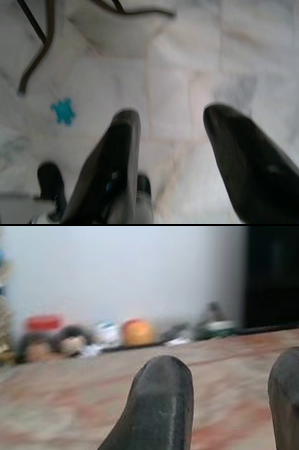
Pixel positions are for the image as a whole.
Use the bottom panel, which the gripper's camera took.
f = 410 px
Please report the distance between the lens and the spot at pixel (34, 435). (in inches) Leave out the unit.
20.1
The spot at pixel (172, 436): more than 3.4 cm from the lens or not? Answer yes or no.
Yes.
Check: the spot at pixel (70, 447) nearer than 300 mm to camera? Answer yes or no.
No.
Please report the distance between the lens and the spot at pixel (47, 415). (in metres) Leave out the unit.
0.562
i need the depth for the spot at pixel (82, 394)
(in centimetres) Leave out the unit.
63.1
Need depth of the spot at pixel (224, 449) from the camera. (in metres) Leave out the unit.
0.441
